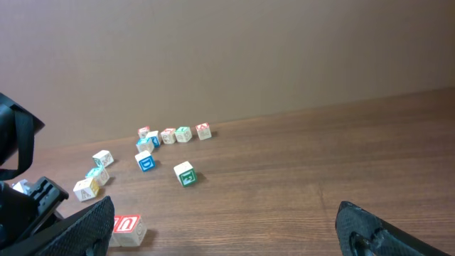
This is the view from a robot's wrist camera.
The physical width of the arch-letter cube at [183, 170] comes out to three centimetres.
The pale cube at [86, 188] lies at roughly forty-four centimetres from the camera.
